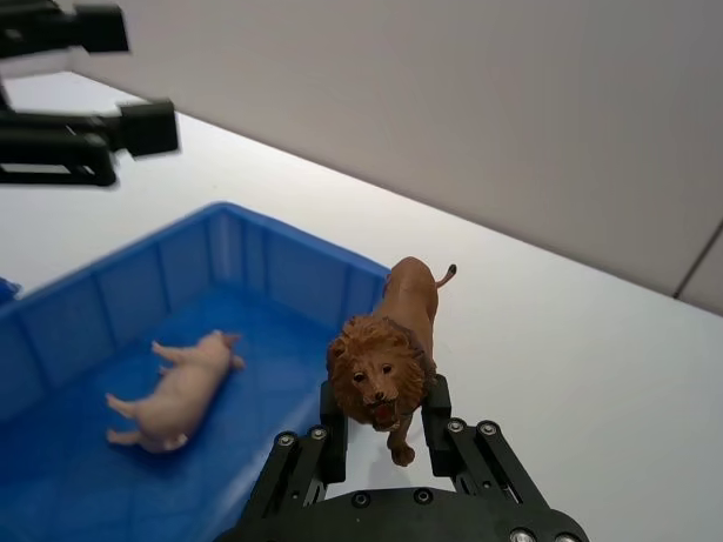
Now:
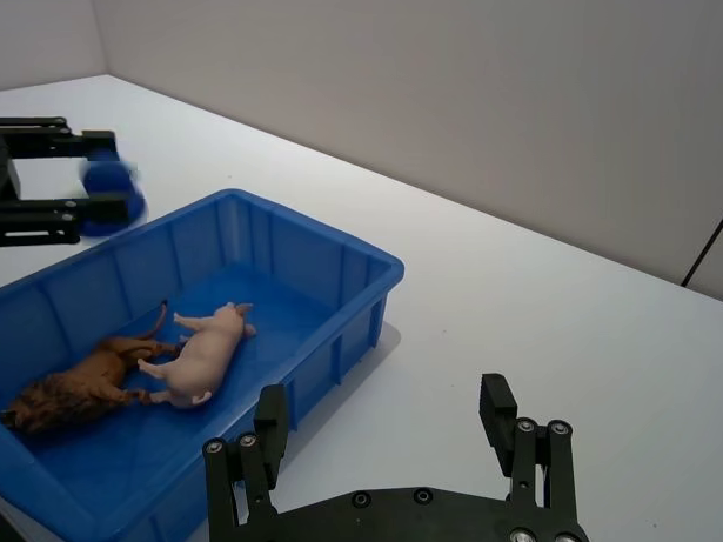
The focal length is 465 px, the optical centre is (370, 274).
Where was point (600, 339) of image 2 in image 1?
[605, 358]
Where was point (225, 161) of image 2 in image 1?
[208, 170]
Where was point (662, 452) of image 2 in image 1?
[679, 478]
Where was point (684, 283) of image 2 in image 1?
[677, 295]
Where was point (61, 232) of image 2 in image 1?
moved
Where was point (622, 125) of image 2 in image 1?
[622, 138]
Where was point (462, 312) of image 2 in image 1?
[466, 331]
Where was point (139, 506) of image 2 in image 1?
out of view
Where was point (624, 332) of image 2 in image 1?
[629, 349]
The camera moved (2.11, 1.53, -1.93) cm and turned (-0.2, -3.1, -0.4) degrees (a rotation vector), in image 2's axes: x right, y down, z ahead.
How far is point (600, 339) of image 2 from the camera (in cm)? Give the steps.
Match in image 1: (605, 358)
Lens distortion: small
Corrected for the turn = (605, 358) rotated by (0.2, 3.1, 0.4) degrees = (637, 361)
Shift in x = 637 − 600 = 37 px
Pixels from centre = 637 − 370 = 267 px
Depth = (focal length × move right − pixels from centre × move ahead) ÷ shift = (465 × 2.11 − 267 × (-1.93)) ÷ 37 = (981.15 − (-515.31)) ÷ 37 = 1496.46 ÷ 37 = 40.4 cm
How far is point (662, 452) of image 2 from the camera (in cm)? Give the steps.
Match in image 1: (679, 478)
Lens distortion: small
Corrected for the turn = (679, 478) rotated by (0.2, 3.1, 0.4) degrees = (715, 486)
Shift in x = 715 − 662 = 53 px
Pixels from centre = 715 − 370 = 345 px
Depth = (focal length × move right − pixels from centre × move ahead) ÷ shift = (465 × 2.11 − 345 × (-1.93)) ÷ 53 = (981.15 − (-665.85)) ÷ 53 = 1647 ÷ 53 = 31.1 cm
